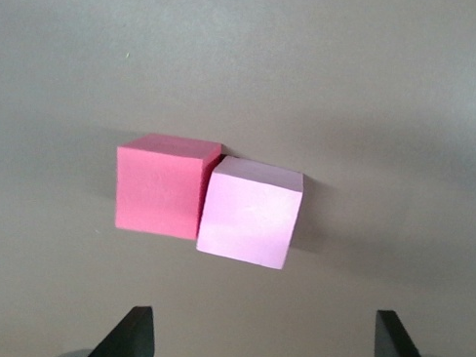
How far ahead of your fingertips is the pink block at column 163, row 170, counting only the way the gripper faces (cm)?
about 9.9 centimeters

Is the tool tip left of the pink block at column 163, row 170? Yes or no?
no

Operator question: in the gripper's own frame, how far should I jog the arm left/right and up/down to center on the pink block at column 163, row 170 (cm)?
left: 7.5 centimeters, then up: 6.5 centimeters

